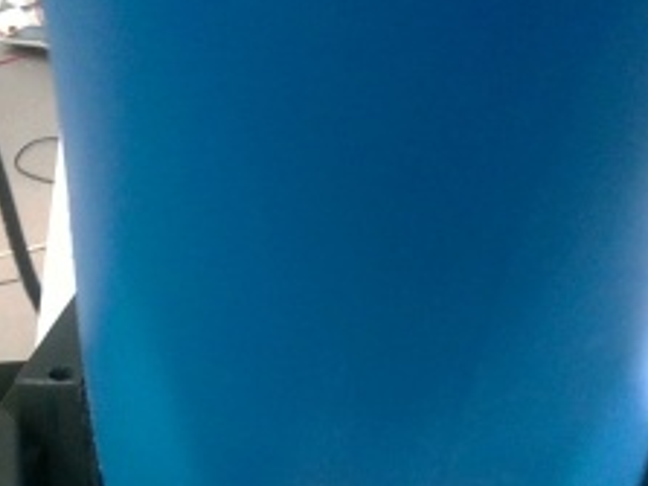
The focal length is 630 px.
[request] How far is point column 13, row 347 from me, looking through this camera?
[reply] 1.292 m.
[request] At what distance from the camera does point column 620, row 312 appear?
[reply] 0.050 m.
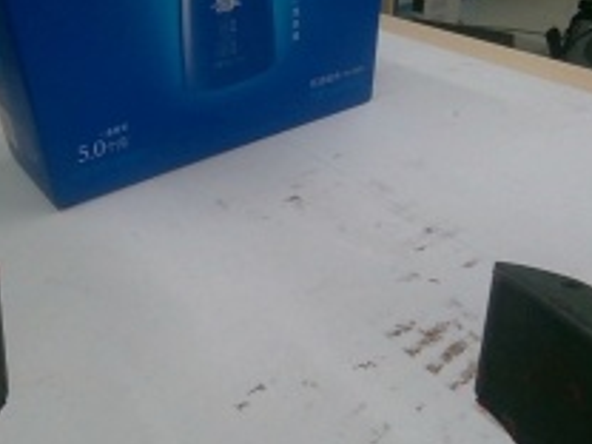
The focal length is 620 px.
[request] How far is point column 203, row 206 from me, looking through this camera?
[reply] 0.394 m.
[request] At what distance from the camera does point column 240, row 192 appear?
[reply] 0.407 m.
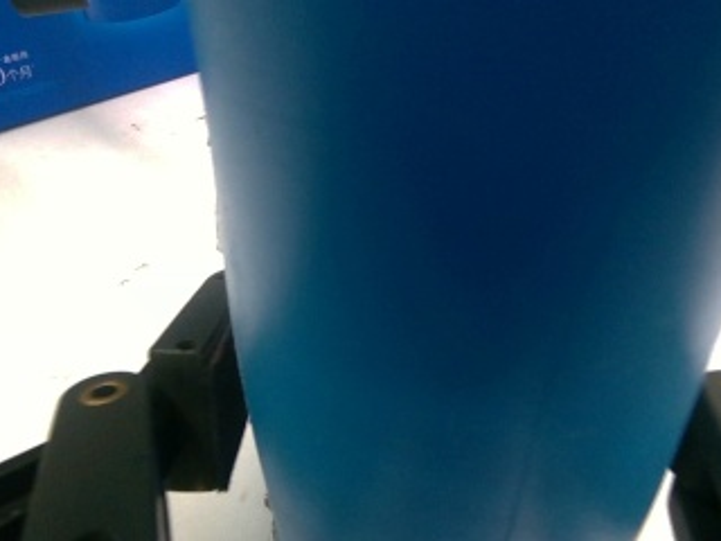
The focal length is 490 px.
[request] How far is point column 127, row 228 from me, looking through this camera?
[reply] 0.267 m.
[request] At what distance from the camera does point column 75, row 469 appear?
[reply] 0.059 m.
